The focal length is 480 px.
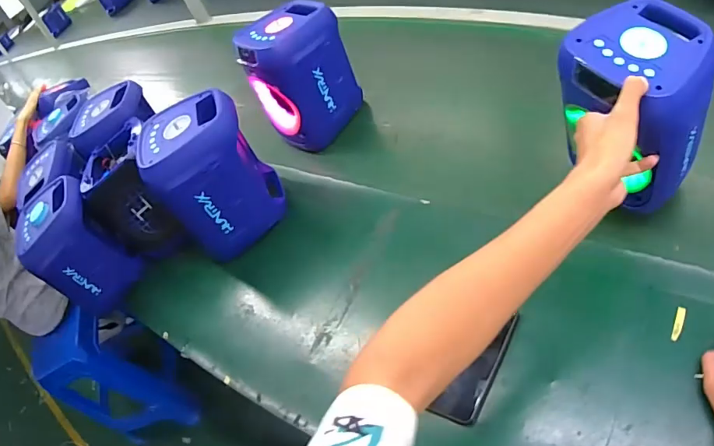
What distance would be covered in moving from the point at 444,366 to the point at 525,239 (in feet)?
0.43

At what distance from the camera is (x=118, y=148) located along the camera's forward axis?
85.2 cm

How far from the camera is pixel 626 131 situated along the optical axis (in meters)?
0.39

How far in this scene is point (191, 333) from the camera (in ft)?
2.65

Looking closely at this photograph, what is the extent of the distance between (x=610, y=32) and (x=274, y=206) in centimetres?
60.2

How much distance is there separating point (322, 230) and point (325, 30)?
35.7cm

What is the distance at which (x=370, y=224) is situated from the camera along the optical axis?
30.69 inches

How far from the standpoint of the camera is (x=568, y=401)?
505 mm

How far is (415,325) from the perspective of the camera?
1.230 feet

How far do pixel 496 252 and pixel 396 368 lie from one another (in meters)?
0.13

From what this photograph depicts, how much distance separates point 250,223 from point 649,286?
63.3 cm

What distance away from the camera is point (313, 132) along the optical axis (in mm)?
896

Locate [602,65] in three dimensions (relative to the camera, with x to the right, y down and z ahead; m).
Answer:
(0.250, -0.170, 0.435)

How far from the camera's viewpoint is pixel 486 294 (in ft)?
1.27

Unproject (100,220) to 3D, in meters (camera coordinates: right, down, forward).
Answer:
(-0.550, -0.009, 0.907)

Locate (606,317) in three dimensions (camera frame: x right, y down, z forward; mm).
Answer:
(311, 121, 536)

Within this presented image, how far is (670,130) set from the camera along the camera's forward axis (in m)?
0.43
